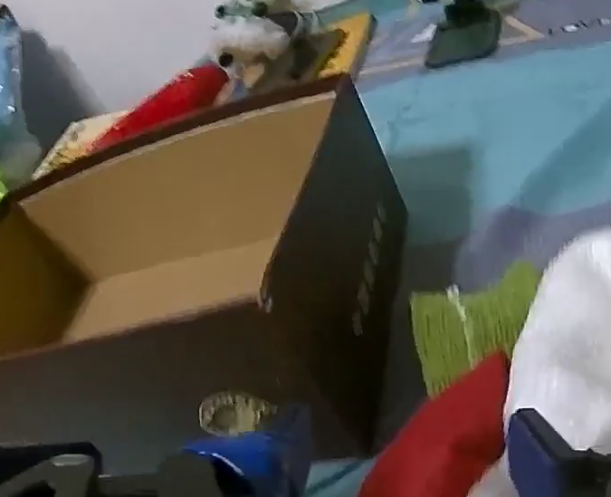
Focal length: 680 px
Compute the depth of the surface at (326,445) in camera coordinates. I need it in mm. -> Roughly 301mm
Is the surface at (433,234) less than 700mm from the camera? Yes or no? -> Yes
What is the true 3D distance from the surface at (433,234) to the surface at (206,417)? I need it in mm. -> Roughly 185mm
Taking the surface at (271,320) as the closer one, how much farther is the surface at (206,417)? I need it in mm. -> Roughly 51mm
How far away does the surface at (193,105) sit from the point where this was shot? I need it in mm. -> Roughly 708mm
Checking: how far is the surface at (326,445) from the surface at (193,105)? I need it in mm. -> Roughly 492mm
